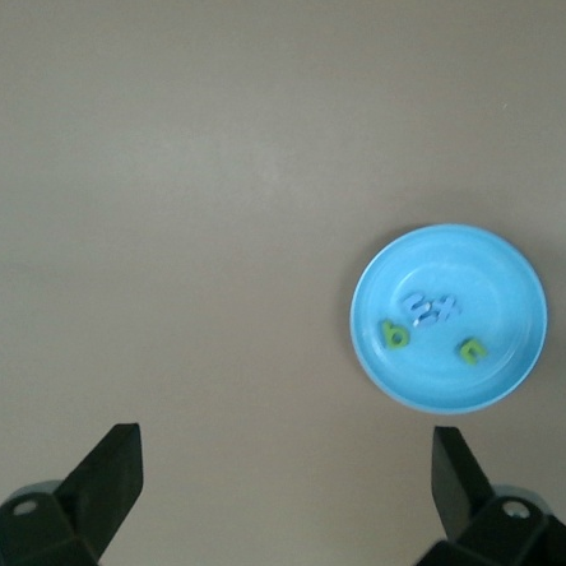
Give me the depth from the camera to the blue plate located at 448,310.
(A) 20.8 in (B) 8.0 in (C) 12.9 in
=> A
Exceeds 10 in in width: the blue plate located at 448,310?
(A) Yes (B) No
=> B
